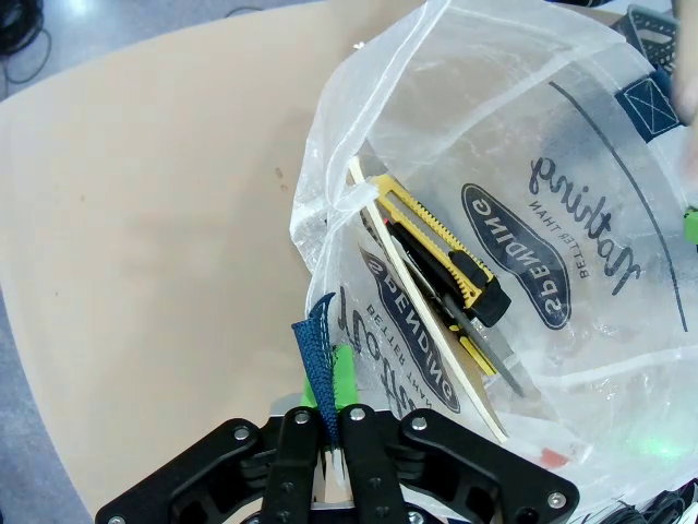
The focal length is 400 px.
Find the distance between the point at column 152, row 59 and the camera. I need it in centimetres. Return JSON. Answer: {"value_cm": 31.6}
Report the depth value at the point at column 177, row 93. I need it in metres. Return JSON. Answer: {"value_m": 0.323}
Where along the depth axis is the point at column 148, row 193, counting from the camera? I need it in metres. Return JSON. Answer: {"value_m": 0.325}
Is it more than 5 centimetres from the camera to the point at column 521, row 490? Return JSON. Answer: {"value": true}
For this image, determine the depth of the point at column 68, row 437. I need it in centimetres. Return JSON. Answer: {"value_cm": 31.7}
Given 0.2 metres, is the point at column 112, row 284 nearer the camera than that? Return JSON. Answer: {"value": false}
